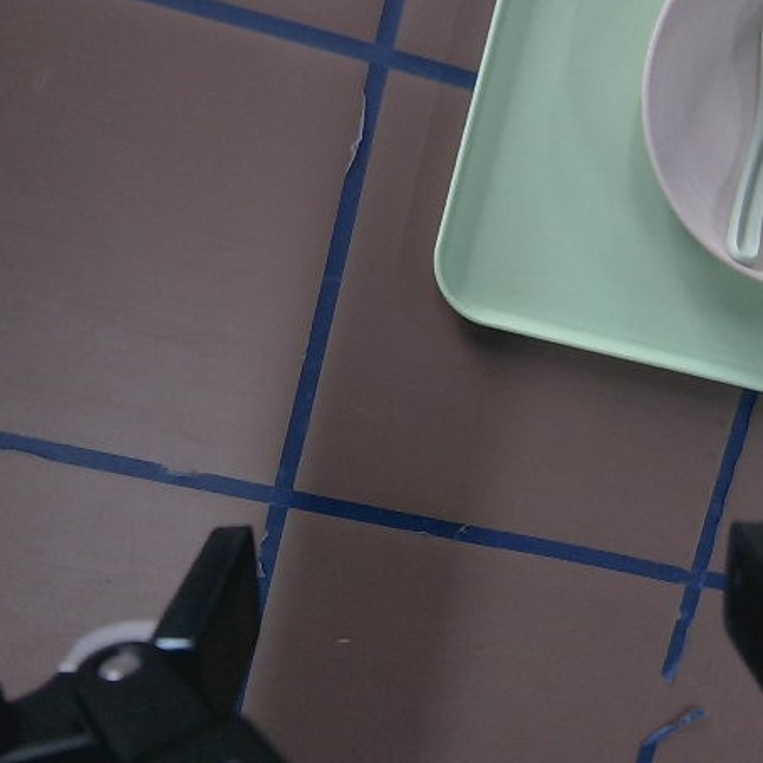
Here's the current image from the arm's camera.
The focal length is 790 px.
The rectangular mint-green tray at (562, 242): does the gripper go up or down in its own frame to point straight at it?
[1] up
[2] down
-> 1
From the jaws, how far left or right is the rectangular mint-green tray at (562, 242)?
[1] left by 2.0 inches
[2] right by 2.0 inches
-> 2
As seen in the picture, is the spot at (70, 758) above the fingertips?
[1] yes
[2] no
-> 2
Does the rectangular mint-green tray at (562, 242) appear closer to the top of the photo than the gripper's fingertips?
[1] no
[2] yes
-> 2
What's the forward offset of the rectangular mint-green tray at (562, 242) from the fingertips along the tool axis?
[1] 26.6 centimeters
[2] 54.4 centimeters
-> 1
